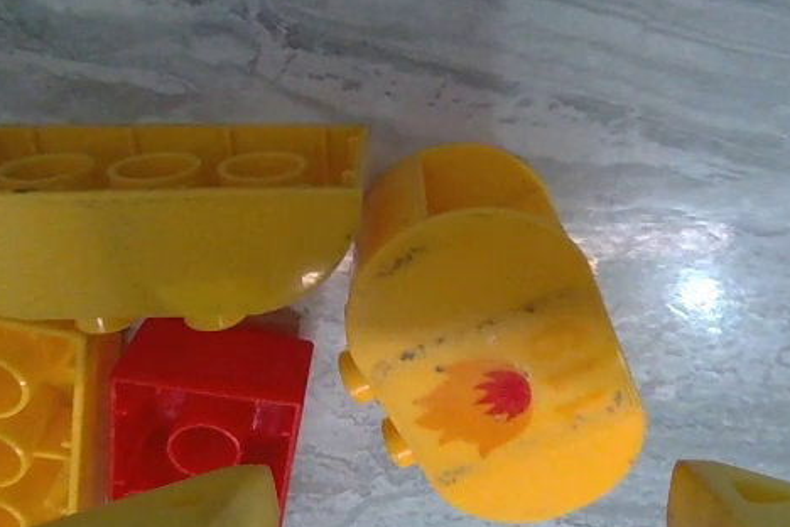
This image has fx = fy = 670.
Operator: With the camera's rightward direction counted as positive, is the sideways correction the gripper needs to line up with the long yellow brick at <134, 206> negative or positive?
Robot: negative
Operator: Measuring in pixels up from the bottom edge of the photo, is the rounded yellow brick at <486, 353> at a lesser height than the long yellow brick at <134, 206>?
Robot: yes
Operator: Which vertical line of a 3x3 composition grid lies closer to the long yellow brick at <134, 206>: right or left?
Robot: left
